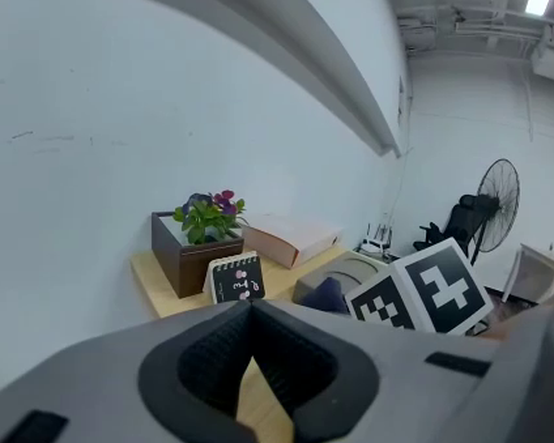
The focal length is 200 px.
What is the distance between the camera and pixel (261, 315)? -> 98mm
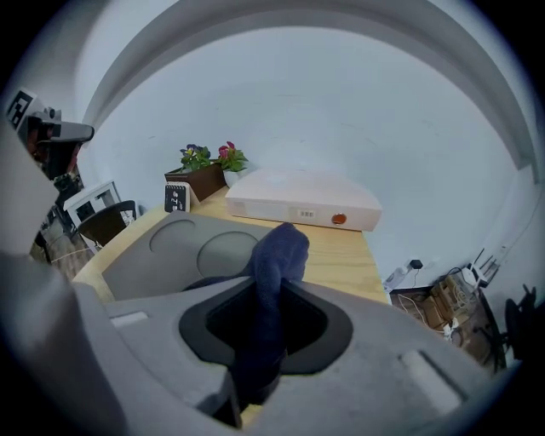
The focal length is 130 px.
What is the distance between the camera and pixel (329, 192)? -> 258mm
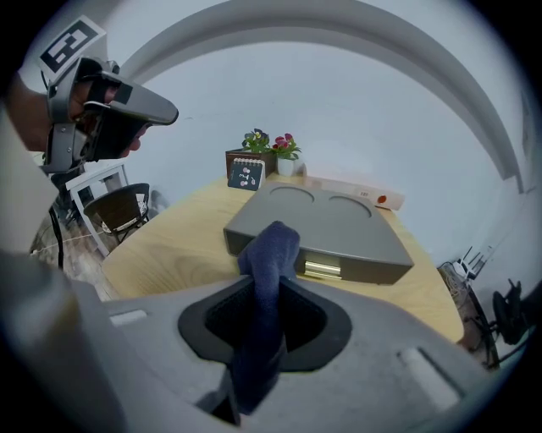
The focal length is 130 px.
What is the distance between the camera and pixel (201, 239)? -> 187mm
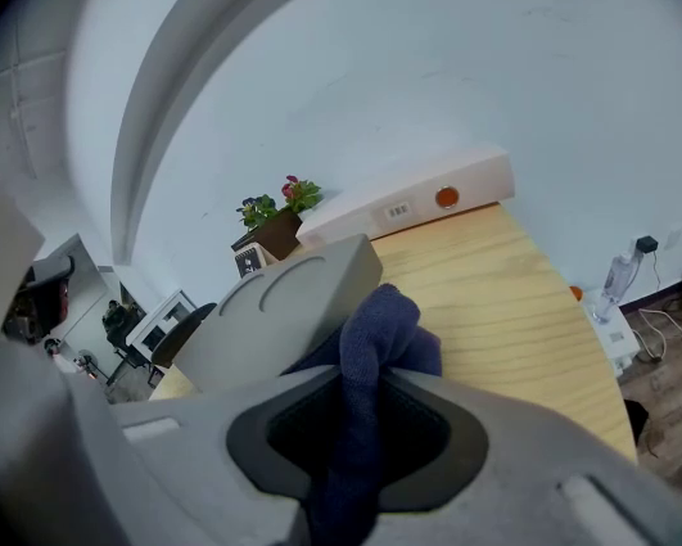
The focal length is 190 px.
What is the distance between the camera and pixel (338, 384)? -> 92mm
